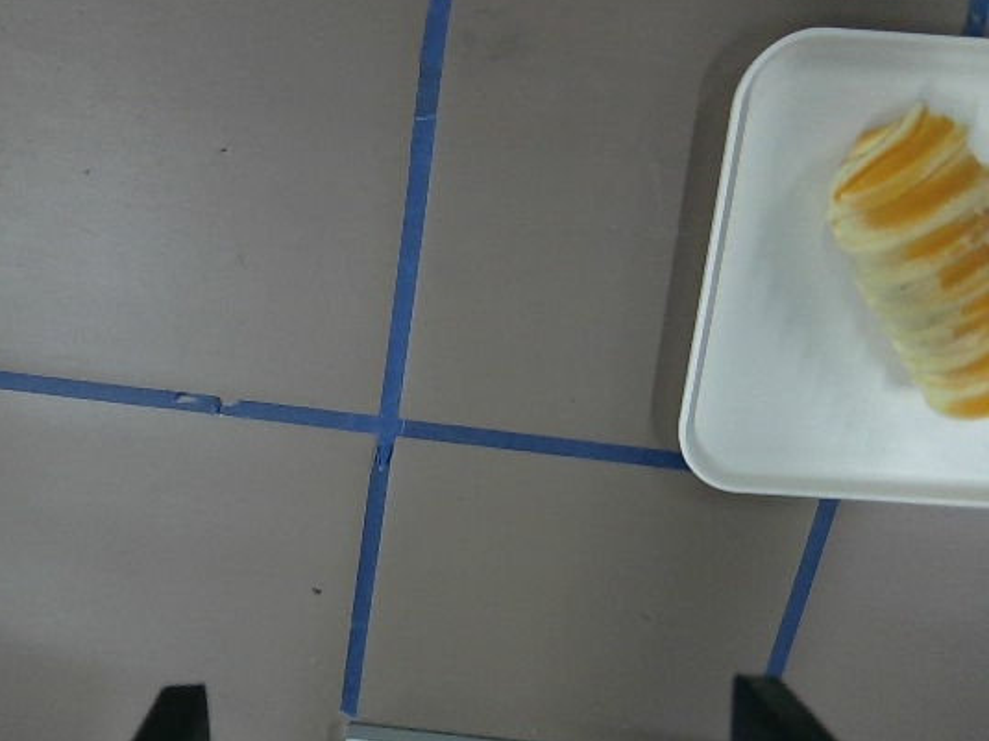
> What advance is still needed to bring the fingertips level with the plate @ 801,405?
28.0 cm along the approach axis.
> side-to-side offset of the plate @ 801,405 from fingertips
19.0 cm right.
